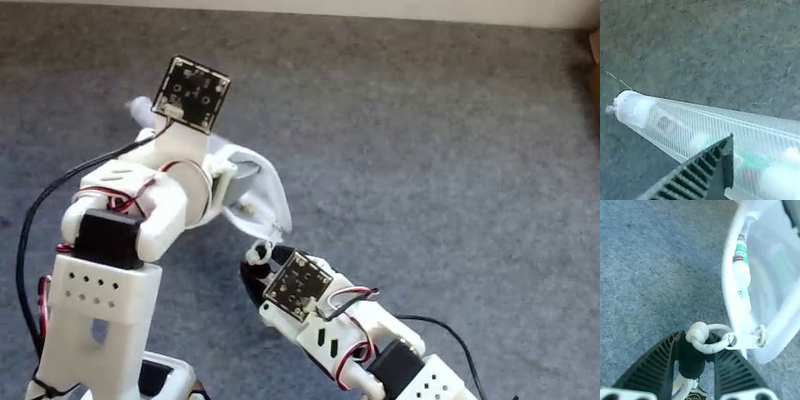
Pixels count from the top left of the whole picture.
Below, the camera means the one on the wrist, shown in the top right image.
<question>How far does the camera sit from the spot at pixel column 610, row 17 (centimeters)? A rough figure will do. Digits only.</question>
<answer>42</answer>
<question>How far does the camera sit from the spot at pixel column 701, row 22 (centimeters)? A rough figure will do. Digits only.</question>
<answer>37</answer>
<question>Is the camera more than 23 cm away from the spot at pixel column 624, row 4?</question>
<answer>yep</answer>
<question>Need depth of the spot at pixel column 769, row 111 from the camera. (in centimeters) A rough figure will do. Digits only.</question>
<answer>30</answer>
